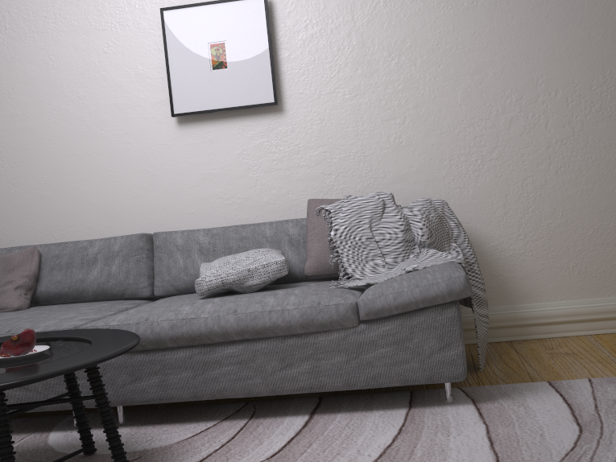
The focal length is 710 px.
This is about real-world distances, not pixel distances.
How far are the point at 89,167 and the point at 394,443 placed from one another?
249cm

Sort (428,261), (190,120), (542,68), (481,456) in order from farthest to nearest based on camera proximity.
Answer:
(190,120), (542,68), (428,261), (481,456)

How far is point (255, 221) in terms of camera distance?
3.85 metres

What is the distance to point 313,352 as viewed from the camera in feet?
8.69

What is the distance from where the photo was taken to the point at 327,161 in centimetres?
377

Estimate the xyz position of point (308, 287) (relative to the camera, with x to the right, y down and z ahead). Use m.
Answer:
(0.00, 0.24, 2.98)

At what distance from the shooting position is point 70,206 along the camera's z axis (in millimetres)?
4019

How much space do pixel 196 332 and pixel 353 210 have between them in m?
0.97

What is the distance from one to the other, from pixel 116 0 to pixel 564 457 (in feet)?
10.6

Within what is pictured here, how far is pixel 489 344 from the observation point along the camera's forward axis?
3.62 metres

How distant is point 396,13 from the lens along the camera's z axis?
3668mm

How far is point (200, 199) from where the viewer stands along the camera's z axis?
153 inches

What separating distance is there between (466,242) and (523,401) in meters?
0.97

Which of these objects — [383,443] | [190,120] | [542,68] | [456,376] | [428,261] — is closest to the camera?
[383,443]

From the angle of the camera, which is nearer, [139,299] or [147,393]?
[147,393]

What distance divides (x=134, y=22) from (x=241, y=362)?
2137 millimetres

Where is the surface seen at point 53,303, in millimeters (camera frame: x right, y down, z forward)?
(-1289, 370, 3696)

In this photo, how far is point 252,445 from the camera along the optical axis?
2.43 m

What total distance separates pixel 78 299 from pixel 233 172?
1.02 metres

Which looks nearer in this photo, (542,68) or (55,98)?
(542,68)

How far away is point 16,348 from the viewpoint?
2.14m

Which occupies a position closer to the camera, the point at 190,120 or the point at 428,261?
the point at 428,261

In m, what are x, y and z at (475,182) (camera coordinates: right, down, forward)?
(0.86, -0.25, 3.64)
